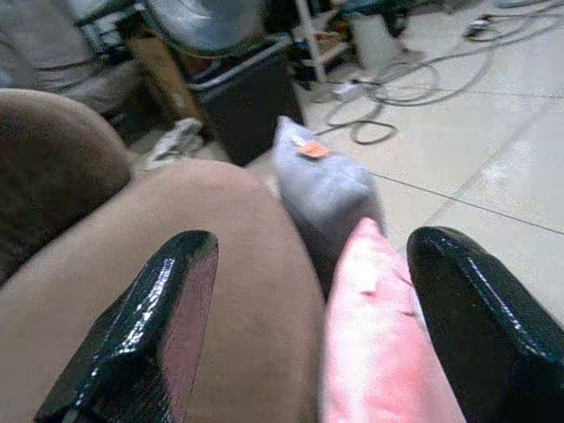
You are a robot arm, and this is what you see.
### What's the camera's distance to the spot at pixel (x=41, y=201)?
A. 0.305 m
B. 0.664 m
B

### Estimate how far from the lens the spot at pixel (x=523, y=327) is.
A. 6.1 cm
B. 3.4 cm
A

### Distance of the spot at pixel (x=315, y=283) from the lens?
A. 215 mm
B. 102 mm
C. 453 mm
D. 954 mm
C

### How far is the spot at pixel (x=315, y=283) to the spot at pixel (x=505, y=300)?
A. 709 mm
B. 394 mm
B

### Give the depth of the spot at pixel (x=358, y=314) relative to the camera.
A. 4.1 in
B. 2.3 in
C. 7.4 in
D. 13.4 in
D

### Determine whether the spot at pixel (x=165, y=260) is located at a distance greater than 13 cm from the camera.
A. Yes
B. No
B

